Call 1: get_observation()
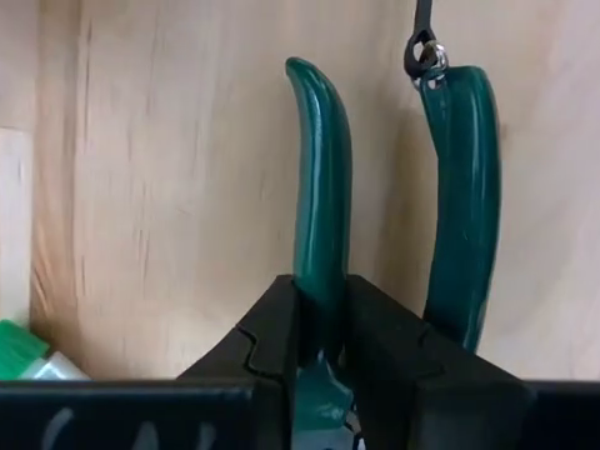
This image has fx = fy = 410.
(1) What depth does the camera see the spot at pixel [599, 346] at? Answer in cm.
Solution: 13.8 cm
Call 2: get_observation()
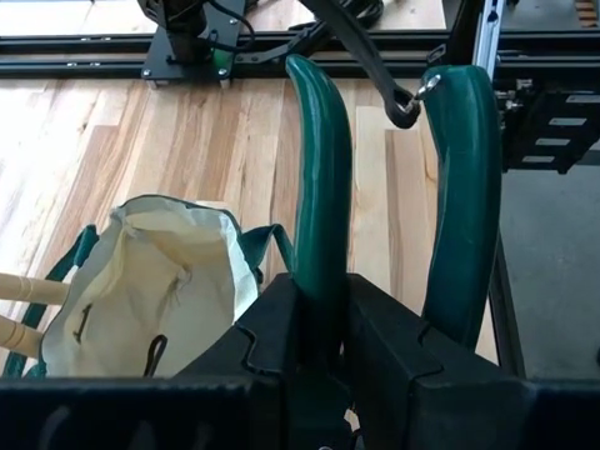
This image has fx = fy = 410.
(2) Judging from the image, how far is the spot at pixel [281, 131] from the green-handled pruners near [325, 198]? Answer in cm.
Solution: 45.3 cm
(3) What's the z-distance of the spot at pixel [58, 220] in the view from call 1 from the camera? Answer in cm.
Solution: 10.5 cm
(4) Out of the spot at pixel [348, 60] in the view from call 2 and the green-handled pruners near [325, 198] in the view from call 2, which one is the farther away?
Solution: the spot at pixel [348, 60] in the view from call 2
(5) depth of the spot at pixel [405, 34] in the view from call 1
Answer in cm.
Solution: 11.0 cm
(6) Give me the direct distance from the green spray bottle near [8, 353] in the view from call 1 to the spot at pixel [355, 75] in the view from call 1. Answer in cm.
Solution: 11.7 cm
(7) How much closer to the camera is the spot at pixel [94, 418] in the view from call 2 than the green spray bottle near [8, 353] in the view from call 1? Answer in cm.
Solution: 6.6 cm
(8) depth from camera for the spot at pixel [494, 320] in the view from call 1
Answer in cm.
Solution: 13.0 cm
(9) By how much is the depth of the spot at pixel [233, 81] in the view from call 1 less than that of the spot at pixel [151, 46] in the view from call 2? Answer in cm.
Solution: 46.9 cm
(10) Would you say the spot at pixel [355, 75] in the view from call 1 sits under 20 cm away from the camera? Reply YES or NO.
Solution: YES
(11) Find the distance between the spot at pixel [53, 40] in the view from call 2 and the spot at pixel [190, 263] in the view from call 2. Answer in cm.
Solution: 47.5 cm
